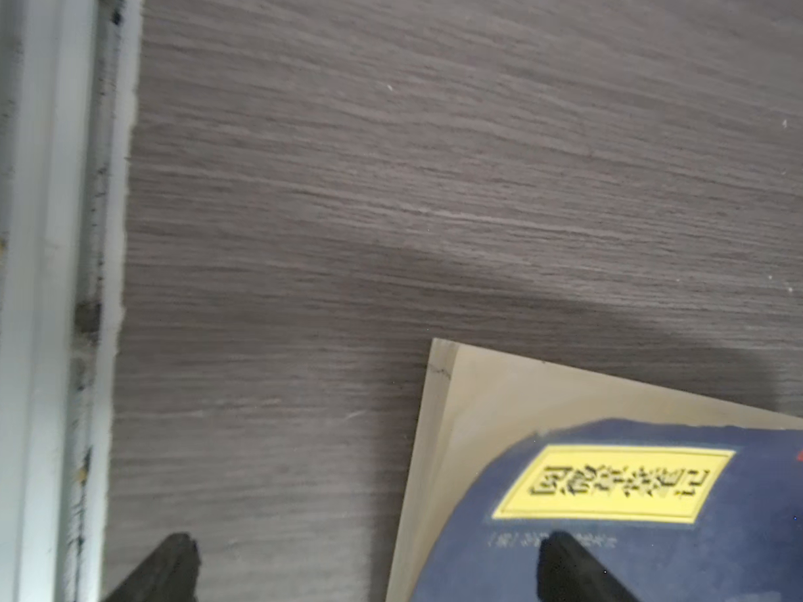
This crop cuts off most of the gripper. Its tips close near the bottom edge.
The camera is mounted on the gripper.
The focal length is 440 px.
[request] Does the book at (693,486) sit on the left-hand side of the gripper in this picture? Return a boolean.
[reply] False
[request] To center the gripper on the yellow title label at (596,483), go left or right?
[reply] Right.
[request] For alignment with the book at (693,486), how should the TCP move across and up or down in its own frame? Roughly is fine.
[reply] Right by 12 centimeters / down by 3 centimeters.
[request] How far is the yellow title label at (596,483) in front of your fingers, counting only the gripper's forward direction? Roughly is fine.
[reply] 4 centimeters.
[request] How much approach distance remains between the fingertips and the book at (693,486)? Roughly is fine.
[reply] 5 centimeters.
